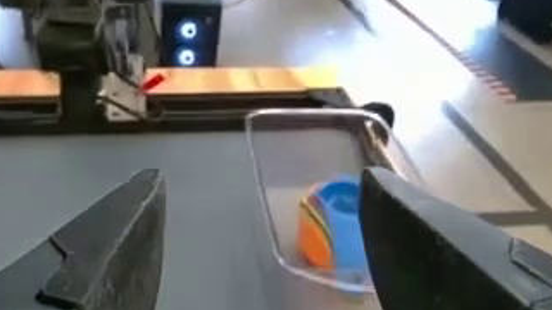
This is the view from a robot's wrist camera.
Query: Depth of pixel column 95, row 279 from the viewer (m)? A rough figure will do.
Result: 0.07 m
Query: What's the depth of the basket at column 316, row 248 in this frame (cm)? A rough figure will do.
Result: 59 cm
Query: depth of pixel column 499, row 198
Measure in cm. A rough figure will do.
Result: 235 cm
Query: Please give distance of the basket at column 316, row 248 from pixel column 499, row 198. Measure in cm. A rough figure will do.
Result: 196 cm
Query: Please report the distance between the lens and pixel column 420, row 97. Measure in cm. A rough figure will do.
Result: 299 cm
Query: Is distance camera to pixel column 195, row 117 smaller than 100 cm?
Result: yes
